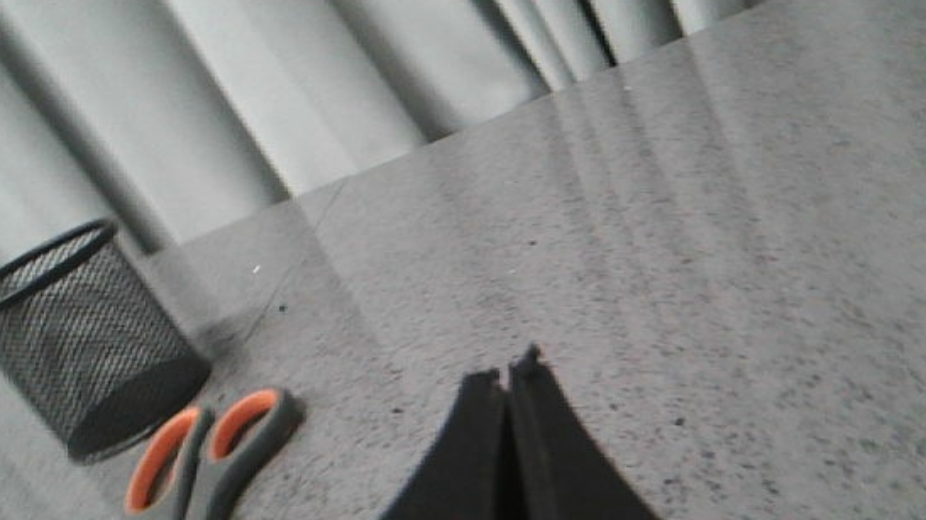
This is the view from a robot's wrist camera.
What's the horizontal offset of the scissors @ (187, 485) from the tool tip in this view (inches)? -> 5.2 in left
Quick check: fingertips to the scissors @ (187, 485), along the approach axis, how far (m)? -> approximately 0.184 m
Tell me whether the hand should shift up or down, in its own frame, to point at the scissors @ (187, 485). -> down
